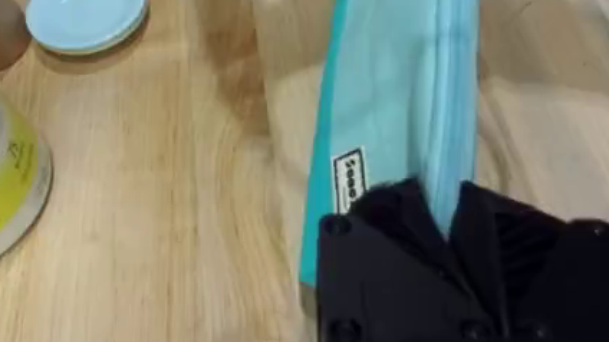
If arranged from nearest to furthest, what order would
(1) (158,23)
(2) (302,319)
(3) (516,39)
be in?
(2) (302,319)
(3) (516,39)
(1) (158,23)

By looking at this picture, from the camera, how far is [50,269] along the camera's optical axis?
0.277m

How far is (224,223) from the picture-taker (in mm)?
283

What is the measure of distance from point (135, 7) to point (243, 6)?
0.232 ft

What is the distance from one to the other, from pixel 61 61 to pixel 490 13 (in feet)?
0.933

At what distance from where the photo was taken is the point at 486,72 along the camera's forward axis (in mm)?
320

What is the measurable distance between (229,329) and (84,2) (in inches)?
9.48

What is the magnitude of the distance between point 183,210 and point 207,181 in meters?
0.021

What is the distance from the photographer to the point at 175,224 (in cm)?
28.5

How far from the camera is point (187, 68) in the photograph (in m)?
0.334

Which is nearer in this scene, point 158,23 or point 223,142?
point 223,142

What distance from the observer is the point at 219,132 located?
31.0 centimetres

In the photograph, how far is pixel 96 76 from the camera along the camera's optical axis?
335 millimetres

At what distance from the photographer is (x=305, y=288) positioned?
265 millimetres

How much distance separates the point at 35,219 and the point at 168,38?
0.140 metres

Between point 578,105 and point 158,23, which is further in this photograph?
point 158,23

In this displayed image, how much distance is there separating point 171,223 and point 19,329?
8.9cm

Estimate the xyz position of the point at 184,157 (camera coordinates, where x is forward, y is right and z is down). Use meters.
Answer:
(0.304, -0.070, -0.008)

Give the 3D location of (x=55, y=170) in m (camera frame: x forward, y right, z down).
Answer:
(0.304, -0.144, -0.001)

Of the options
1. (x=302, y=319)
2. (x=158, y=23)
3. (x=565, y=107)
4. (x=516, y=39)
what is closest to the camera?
(x=302, y=319)

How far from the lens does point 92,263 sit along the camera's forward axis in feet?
0.910

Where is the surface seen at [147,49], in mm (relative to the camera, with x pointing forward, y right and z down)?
(343, -103, -80)

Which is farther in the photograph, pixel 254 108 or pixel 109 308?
pixel 254 108
